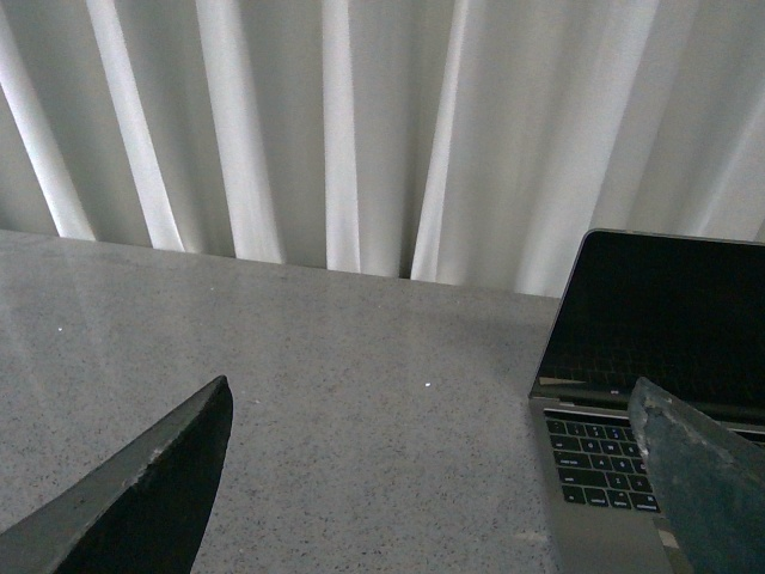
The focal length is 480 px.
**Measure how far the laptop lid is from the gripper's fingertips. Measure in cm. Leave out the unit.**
42.0

